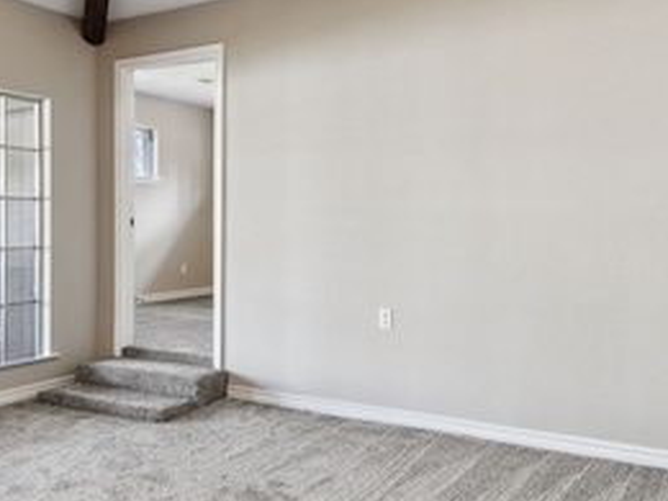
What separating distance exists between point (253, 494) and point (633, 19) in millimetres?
2904

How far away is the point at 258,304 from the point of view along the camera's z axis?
469 centimetres

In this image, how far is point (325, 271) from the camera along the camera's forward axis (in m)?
4.51

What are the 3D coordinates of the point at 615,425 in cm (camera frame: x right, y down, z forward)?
(133, 85, 391)

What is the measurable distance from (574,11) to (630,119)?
0.62 m

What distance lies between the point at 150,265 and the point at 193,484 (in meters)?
5.21

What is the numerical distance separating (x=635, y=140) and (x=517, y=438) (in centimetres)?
163

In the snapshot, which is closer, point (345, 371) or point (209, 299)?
point (345, 371)

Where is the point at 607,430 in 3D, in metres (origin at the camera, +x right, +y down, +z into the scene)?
(1.30, 0.88, 3.93)

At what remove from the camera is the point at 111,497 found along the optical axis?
3.01 metres

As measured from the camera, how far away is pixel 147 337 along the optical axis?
550 centimetres

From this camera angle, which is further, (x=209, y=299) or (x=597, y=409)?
(x=209, y=299)

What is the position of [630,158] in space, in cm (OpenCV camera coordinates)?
(140, -46, 384)

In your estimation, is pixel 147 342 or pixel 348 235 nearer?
pixel 348 235

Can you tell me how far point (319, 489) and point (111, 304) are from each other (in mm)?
2434

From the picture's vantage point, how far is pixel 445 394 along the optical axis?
13.9 feet

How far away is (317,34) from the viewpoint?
448 cm

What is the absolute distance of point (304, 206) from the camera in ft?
14.9

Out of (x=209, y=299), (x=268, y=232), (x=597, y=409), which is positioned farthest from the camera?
(x=209, y=299)

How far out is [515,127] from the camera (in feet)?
13.3

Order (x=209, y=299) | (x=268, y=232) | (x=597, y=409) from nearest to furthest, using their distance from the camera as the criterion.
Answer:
(x=597, y=409), (x=268, y=232), (x=209, y=299)

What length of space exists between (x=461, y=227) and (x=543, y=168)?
1.70 feet

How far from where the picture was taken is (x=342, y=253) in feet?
14.7
